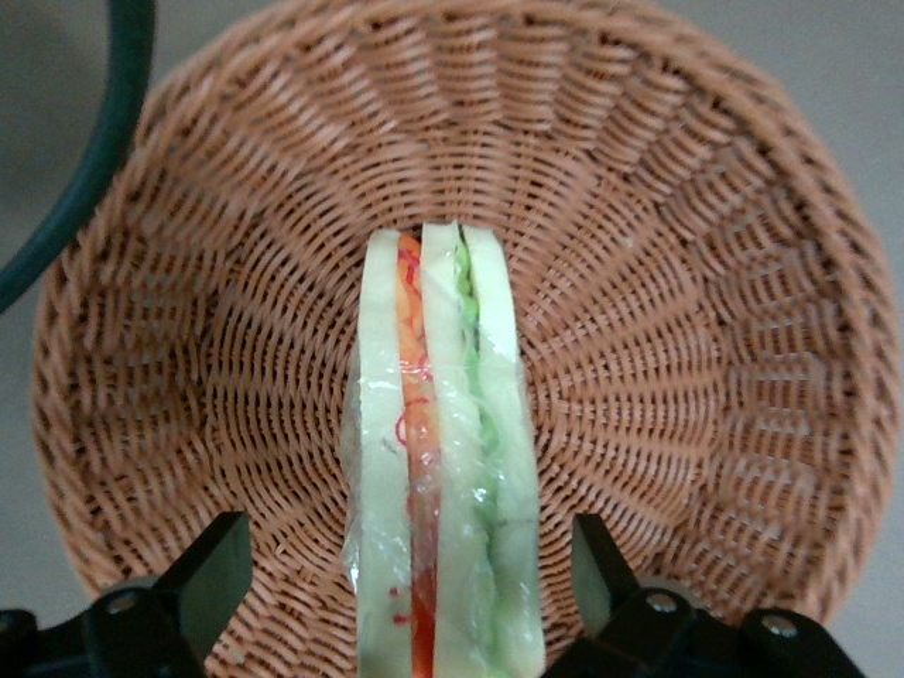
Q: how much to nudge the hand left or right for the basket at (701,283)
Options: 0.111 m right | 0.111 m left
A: 0.111 m right
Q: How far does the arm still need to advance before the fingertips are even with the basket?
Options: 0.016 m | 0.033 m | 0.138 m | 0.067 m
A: 0.067 m
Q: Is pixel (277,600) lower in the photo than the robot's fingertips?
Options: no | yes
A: yes
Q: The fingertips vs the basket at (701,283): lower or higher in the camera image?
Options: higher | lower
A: lower
